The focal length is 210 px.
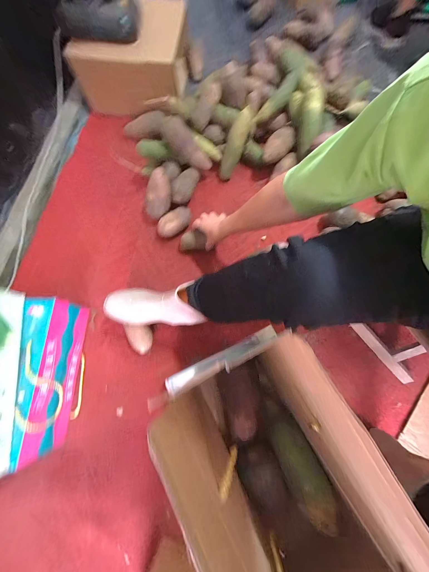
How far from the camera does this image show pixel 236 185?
75.0 cm

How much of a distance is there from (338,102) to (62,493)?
1317 mm

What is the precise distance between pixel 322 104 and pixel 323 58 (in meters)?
0.447

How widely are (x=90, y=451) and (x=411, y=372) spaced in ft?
2.802

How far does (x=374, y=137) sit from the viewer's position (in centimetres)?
19.8

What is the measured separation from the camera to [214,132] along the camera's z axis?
73.8 cm

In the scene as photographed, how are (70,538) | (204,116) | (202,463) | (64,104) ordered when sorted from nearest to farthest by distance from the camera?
(202,463), (70,538), (204,116), (64,104)

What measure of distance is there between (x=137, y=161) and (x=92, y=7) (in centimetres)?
45.5

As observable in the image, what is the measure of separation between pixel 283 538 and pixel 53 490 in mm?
518

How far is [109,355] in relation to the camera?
0.593 metres

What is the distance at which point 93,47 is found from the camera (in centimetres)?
66.5

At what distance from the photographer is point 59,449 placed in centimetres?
52.0

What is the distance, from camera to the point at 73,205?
764 mm

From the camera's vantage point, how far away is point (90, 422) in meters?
0.547

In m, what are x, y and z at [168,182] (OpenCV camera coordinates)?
(-0.140, -0.314, 0.638)

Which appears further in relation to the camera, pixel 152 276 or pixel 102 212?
pixel 102 212

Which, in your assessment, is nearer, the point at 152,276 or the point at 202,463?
the point at 202,463

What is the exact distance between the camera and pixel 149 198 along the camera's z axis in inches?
25.06

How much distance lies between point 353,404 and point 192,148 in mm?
870

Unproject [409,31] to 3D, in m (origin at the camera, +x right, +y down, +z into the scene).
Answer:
(0.844, -1.103, 0.912)

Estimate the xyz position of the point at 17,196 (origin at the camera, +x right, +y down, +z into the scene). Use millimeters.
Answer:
(-673, -305, 720)

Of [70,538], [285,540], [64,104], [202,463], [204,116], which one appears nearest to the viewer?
[202,463]

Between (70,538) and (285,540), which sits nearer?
(285,540)
